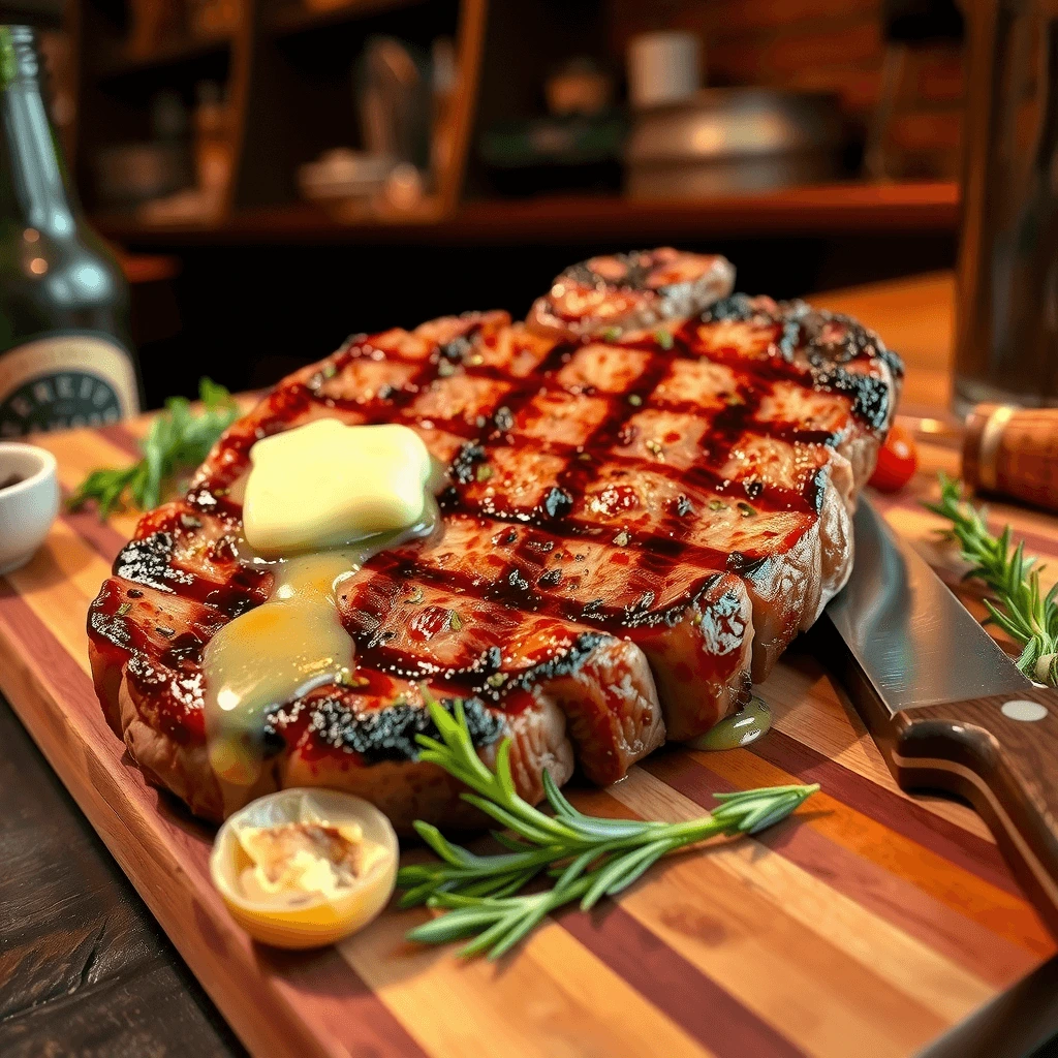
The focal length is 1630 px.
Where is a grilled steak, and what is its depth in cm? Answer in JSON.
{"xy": [539, 535], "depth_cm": 42.4}
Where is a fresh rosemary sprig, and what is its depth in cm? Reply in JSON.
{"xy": [546, 846], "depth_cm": 35.4}
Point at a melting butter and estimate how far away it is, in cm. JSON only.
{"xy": [308, 565], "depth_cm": 41.9}
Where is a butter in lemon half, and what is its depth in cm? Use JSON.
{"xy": [305, 867], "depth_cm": 34.1}
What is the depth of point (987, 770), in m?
0.355
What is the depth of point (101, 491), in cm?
54.9
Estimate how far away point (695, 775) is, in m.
0.387
